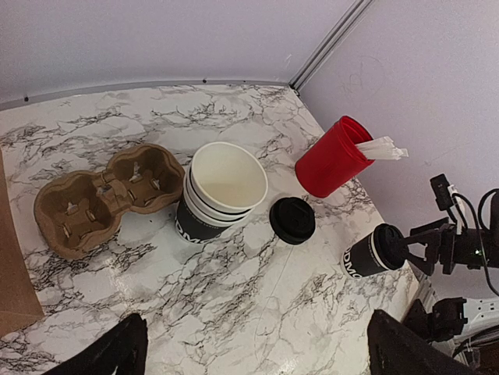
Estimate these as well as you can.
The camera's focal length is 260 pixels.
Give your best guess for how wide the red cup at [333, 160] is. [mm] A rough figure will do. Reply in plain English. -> The breadth of the red cup at [333, 160] is about 98 millimeters.
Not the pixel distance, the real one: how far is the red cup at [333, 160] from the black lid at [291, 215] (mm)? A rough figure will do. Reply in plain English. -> The distance of the red cup at [333, 160] from the black lid at [291, 215] is about 133 millimeters.
